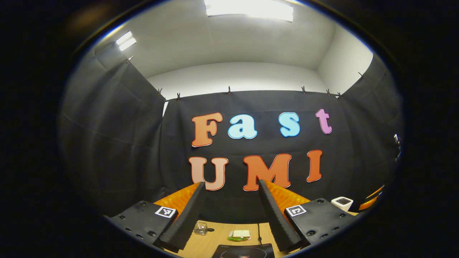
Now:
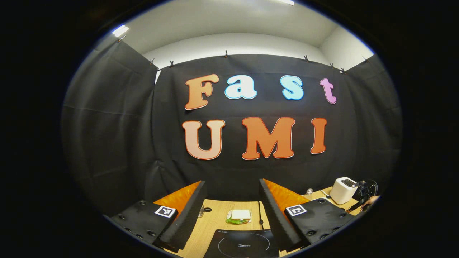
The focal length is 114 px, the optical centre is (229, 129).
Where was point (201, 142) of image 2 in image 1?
[206, 176]
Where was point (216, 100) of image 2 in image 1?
[220, 139]
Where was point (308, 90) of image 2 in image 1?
[305, 125]
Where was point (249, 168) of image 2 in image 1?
[249, 197]
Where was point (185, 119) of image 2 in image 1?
[191, 154]
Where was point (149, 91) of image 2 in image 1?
[157, 123]
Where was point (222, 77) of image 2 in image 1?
[225, 116]
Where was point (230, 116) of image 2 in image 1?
[232, 154]
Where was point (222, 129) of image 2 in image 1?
[226, 166]
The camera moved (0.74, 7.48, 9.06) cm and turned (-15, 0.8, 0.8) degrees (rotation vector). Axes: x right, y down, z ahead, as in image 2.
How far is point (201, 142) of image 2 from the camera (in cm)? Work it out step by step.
In image 1: (206, 176)
Lens distortion: too large to triangulate
Depth by eye: about 70.9 cm
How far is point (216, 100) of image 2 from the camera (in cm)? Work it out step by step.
In image 1: (220, 139)
Lens distortion: too large to triangulate
Depth by eye: about 69.6 cm
